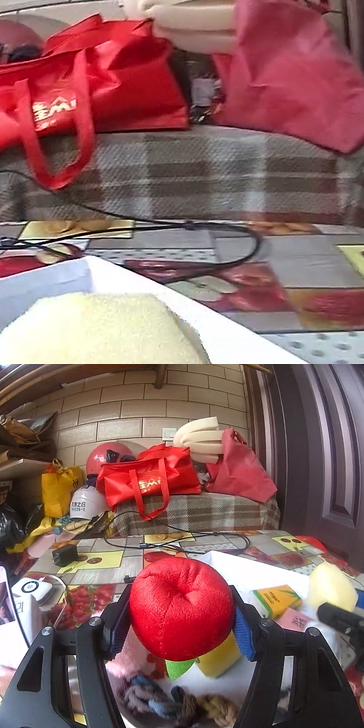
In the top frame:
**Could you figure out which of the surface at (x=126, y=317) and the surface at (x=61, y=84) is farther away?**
The more distant is the surface at (x=61, y=84).

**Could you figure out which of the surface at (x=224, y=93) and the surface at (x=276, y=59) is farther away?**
The more distant is the surface at (x=224, y=93).

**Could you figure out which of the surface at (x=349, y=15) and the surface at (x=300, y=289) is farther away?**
The more distant is the surface at (x=349, y=15).

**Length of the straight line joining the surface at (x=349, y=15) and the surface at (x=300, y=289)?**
roughly 713 mm

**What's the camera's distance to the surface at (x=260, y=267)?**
443 mm from the camera.

